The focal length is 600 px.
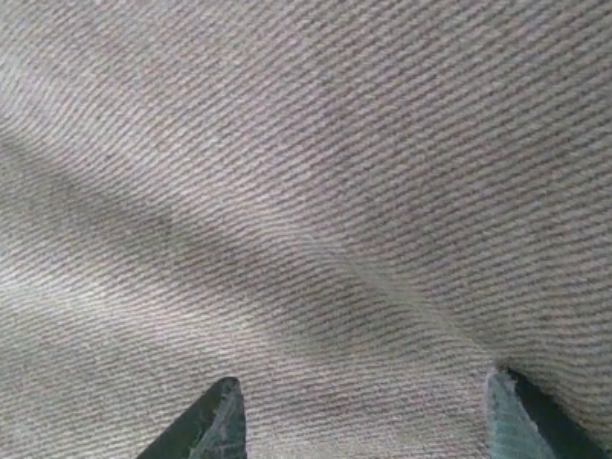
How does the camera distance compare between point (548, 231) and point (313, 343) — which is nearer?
point (548, 231)

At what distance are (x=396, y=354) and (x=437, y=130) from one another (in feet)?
0.12

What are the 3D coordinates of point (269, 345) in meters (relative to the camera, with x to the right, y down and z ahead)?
(-0.006, 0.020, 0.108)

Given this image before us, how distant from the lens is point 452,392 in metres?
0.09

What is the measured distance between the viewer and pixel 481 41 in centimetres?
7.5

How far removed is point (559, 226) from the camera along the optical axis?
8.0 cm

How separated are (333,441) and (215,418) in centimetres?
3.1

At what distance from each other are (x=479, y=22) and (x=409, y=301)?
4.1 centimetres

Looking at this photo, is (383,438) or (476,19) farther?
(383,438)

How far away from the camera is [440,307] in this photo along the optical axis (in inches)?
3.49

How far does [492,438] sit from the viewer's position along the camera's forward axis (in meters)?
0.09

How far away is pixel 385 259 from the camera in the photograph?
9.1 cm

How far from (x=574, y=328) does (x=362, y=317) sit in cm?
3.3

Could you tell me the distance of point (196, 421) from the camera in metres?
0.08

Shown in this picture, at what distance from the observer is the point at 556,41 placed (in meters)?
0.07

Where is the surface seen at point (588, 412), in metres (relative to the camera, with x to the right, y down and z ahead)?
(0.038, 0.025, 0.079)

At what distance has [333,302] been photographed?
100 mm

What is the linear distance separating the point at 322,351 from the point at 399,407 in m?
0.01

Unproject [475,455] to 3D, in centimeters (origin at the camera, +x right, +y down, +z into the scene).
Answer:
(2.6, 3.5, 9.2)

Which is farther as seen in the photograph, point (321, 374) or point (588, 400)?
point (321, 374)
